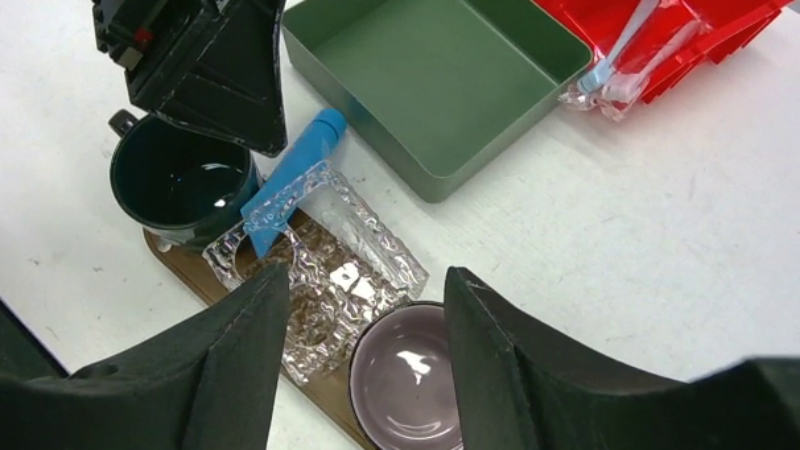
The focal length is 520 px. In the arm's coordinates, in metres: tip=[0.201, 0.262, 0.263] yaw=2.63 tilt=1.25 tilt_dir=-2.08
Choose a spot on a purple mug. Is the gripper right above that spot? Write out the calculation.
Purple mug: at (411, 387)
Going straight down, the gripper lands at: (369, 347)
Error right in the image ≈ 0.027 m
Error up in the image ≈ -0.018 m
Image right, in the arm's axes = (cos(yaw), sin(yaw)) = (cos(2.63), sin(2.63)) = (-0.872, 0.490)
Image up, in the arm's axes = (-sin(yaw), cos(yaw)) = (-0.490, -0.872)
Move = error right × image right + error up × image up = 0.027 × (-0.872, 0.490) + (-0.018) × (-0.490, -0.872) = (-0.015, 0.029) m
Target = tip + move = (0.201, 0.262) + (-0.015, 0.029) = (0.186, 0.291) m
Length of the move = √((-0.015)² + 0.029²) = 0.033 m
Lined up (within 0.02 m)? 0.033 ≥ 0.02, so no
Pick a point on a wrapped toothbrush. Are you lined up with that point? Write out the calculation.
Wrapped toothbrush: at (621, 40)
Going straight down, the gripper lands at: (369, 347)
Error right in the image ≈ 0.219 m
Error up in the image ≈ 0.271 m
Image right, in the arm's axes = (cos(yaw), sin(yaw)) = (cos(2.63), sin(2.63)) = (-0.872, 0.490)
Image up, in the arm's axes = (-sin(yaw), cos(yaw)) = (-0.490, -0.872)
Move = error right × image right + error up × image up = 0.219 × (-0.872, 0.490) + 0.271 × (-0.490, -0.872) = (-0.324, -0.129) m
Target = tip + move = (0.201, 0.262) + (-0.324, -0.129) = (-0.123, 0.133) m
Length of the move = √((-0.324)² + (-0.129)²) = 0.349 m
Lined up (within 0.02 m)? 0.349 ≥ 0.02, so no
